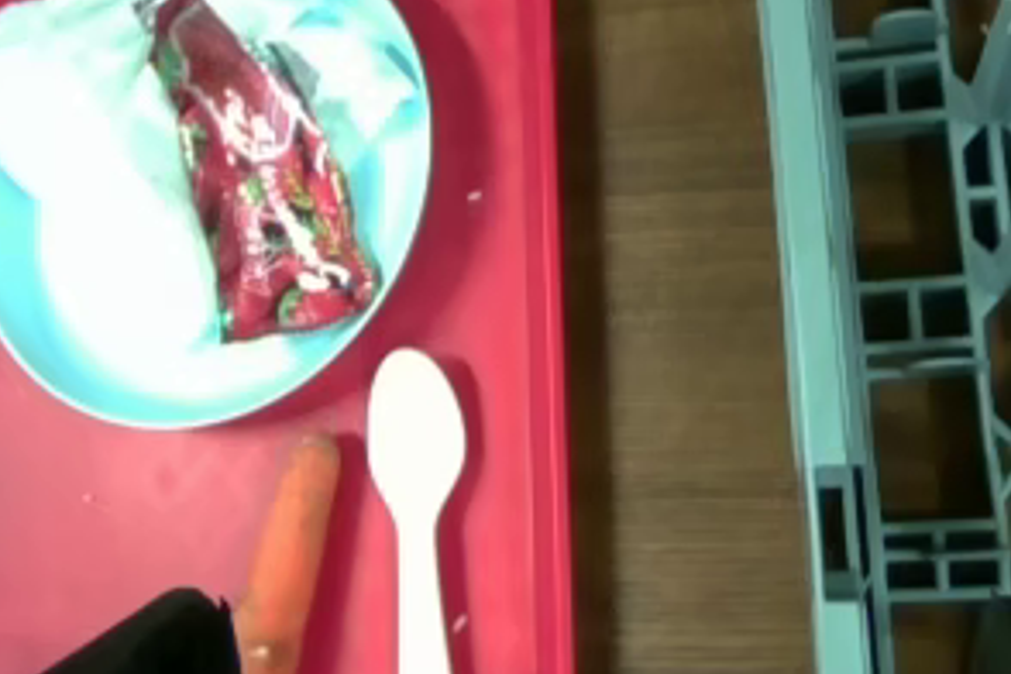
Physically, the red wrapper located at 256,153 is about 114 millimeters in length.
